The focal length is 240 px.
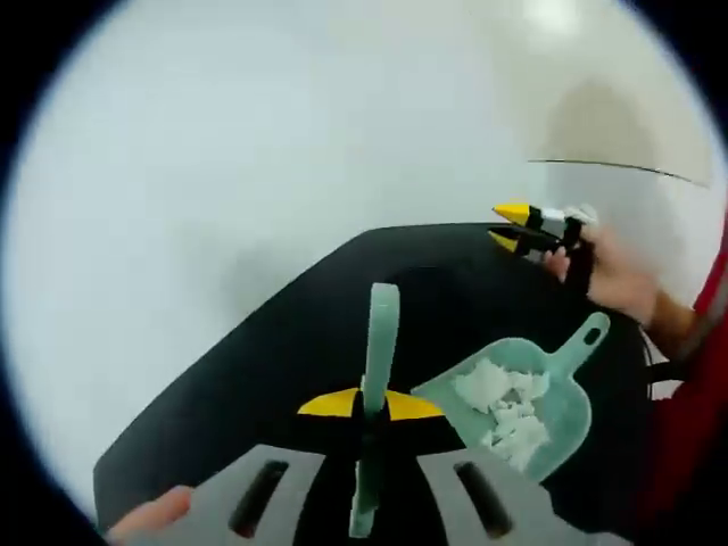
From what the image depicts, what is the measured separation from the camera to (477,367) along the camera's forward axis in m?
0.21

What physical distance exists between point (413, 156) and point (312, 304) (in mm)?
467

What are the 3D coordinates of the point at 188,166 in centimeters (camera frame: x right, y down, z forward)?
(-38.9, -23.7, 36.2)

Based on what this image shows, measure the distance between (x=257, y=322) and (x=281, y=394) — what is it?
241 millimetres

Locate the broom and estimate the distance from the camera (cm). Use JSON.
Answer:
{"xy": [377, 377], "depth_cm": 9.0}

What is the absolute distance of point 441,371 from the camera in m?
0.24

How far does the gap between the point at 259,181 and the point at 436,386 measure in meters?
0.56

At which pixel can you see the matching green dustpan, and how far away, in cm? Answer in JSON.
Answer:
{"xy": [559, 397], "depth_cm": 14.3}

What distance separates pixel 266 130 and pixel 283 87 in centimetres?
16.2

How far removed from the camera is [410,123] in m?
0.54

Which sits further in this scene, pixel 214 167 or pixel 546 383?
pixel 214 167

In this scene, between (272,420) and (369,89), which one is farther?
(369,89)

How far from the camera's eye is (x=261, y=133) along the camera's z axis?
1.578 feet

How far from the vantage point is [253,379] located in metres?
0.31

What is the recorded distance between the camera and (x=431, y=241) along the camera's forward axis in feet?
1.79

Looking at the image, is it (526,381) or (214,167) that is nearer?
(526,381)

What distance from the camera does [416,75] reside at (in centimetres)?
44.2

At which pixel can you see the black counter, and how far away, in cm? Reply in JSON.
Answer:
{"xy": [286, 342], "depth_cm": 37.5}

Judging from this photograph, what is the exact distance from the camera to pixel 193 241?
406 mm

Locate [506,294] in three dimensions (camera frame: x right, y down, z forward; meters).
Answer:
(0.196, 0.023, 0.306)

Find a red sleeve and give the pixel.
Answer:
(711,307)
